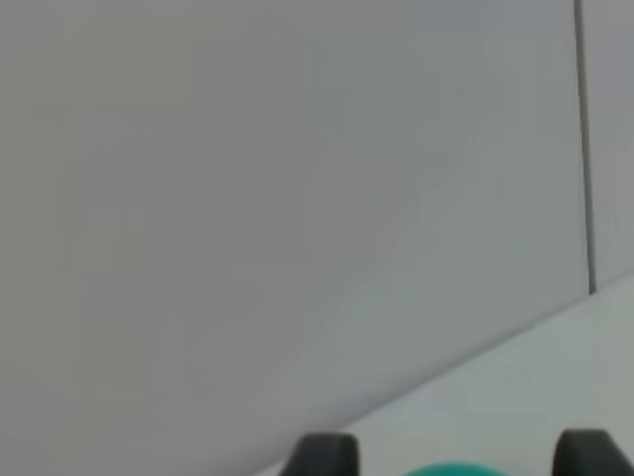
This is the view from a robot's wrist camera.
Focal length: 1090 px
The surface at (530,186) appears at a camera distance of 27 inches.
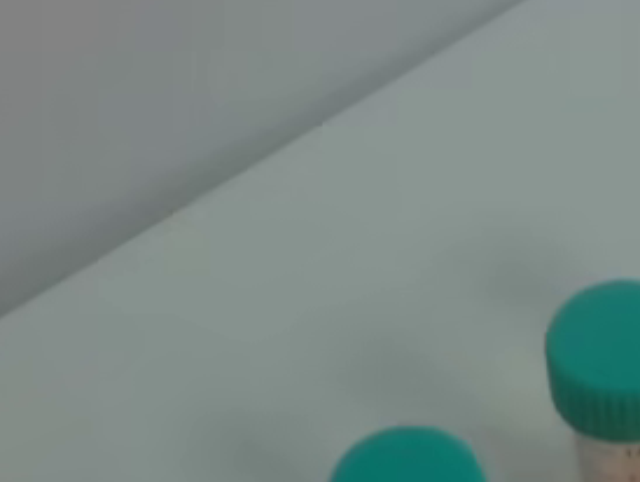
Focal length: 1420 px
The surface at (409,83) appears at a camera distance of 19 inches.
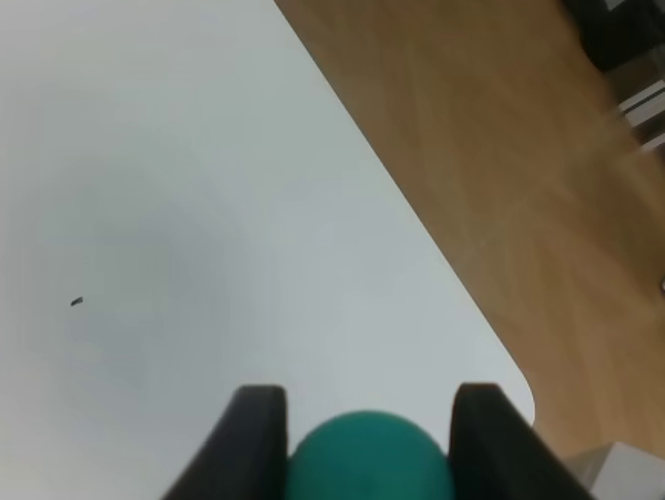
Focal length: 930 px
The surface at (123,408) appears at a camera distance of 14 inches.
